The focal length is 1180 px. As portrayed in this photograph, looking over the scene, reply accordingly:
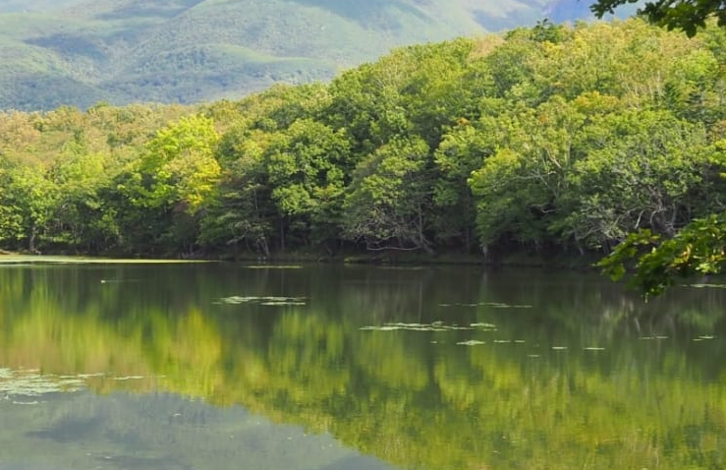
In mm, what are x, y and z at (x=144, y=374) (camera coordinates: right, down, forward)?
(-4532, 2890, 24224)

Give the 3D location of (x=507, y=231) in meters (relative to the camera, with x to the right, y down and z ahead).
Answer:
(8.88, -0.18, 73.41)

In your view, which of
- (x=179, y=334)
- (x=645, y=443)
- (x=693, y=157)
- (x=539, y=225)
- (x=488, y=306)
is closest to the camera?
(x=645, y=443)

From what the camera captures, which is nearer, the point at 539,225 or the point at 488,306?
the point at 488,306

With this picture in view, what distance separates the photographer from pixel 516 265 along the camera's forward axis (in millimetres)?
70611

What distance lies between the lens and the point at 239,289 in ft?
173

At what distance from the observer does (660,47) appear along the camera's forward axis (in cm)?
6986

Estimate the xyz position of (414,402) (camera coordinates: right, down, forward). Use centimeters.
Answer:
(86, 284, 1996)

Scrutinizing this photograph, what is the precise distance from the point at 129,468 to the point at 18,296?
3629cm

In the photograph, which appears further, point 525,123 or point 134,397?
point 525,123

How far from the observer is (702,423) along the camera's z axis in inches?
706

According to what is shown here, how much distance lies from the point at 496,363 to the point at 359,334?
7270mm

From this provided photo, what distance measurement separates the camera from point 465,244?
253 ft

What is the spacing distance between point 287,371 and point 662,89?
4509 cm

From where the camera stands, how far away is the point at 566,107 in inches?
2622

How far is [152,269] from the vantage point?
76.0m

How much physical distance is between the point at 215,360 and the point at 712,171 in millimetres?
37079

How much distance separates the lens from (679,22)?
7052 millimetres

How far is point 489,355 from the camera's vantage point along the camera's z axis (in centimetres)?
2606

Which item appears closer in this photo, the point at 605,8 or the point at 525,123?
the point at 605,8

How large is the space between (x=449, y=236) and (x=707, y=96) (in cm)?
2197

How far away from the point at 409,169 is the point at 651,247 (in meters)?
68.6

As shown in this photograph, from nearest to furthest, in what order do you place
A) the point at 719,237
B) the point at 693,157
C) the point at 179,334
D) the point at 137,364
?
the point at 719,237, the point at 137,364, the point at 179,334, the point at 693,157
